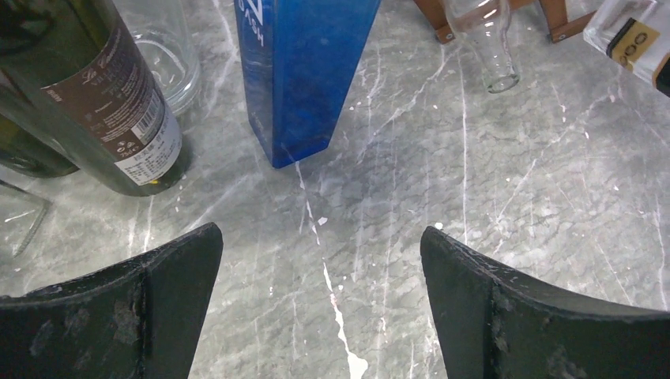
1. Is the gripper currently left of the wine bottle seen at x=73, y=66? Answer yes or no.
no
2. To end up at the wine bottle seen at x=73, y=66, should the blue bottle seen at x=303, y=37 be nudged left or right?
left
